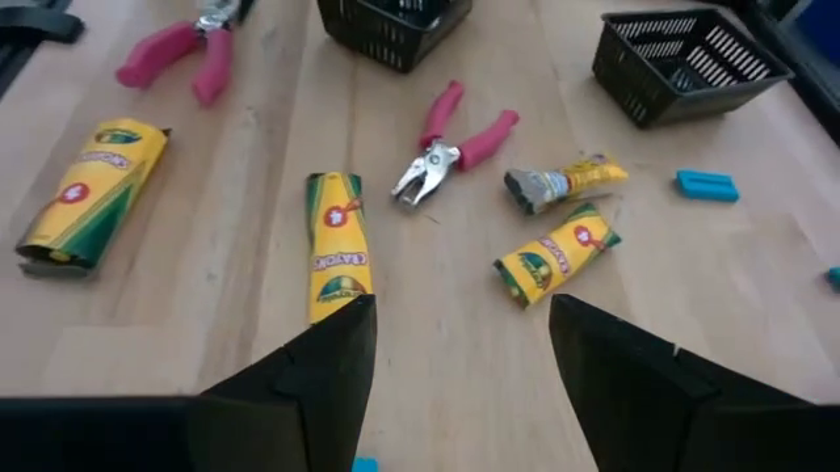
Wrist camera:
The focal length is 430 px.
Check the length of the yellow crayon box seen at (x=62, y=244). 104 mm
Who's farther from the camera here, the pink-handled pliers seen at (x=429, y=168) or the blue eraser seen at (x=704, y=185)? the blue eraser
